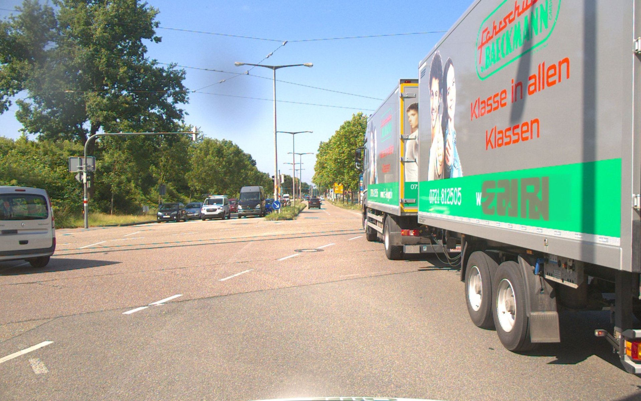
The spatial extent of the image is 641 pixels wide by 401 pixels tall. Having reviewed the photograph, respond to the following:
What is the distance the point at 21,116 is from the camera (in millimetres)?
41395

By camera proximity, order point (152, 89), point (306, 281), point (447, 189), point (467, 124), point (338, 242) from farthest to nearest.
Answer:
point (152, 89)
point (338, 242)
point (306, 281)
point (447, 189)
point (467, 124)

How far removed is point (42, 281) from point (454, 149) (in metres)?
8.48

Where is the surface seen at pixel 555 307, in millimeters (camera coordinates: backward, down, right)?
(-4553, 884, 1942)

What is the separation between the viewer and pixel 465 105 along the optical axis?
22.3 ft

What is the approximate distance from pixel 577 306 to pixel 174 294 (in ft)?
20.8

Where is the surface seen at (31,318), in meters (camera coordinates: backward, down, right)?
(-7.28, 1.56, -3.97)

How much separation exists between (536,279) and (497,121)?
5.26ft

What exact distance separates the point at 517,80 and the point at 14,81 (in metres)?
48.1

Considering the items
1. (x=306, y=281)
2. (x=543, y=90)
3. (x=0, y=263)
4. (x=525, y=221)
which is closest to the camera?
(x=543, y=90)

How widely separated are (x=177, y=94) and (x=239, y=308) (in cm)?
4665

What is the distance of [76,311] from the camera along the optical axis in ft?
25.3

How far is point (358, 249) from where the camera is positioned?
1499cm

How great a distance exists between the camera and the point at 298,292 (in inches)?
348

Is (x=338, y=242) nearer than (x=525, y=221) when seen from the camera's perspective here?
No

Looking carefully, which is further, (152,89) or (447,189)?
(152,89)

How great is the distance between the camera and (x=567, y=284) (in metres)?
4.63

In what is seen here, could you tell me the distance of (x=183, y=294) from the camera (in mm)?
8894

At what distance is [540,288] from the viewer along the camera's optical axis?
484cm

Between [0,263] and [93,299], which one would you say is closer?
[93,299]

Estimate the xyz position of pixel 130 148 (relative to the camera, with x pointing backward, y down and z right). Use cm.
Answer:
(-4400, -380, -1597)

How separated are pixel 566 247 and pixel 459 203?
2.80 metres

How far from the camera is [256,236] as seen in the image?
20.4 metres
